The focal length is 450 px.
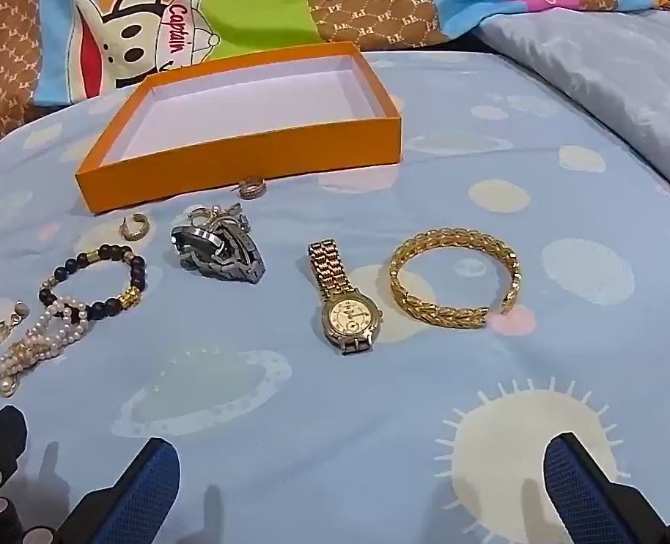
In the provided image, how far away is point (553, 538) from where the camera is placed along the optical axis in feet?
0.372

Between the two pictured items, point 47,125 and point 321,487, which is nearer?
point 321,487

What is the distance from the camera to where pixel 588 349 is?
16.4 cm

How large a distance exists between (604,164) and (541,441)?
0.223 metres

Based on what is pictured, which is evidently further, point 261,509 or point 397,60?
point 397,60

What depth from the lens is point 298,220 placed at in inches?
9.56

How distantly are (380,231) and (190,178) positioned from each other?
0.406 ft

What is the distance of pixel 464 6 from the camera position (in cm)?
48.5

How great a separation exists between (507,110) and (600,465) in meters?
0.295

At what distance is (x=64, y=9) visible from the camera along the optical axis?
474mm

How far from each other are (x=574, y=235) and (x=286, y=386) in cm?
16.6

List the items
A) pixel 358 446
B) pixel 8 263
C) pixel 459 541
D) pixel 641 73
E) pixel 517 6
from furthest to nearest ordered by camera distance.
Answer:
pixel 517 6 > pixel 641 73 > pixel 8 263 > pixel 358 446 > pixel 459 541

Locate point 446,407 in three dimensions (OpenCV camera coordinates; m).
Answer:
(0.040, 0.048, 0.154)

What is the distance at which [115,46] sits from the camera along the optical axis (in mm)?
487

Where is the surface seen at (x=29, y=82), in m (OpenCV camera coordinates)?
(-0.435, -0.281, 0.500)

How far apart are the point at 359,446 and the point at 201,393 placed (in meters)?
0.065

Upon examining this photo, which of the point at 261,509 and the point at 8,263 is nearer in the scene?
the point at 261,509

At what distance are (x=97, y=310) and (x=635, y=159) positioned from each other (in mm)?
361

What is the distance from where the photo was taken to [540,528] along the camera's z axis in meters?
0.117

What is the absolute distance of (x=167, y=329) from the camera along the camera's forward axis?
0.194m

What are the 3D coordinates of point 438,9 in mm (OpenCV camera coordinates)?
(118, -320, 473)

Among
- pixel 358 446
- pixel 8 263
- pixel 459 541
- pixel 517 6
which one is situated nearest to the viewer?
pixel 459 541

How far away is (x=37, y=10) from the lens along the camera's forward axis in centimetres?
48.1
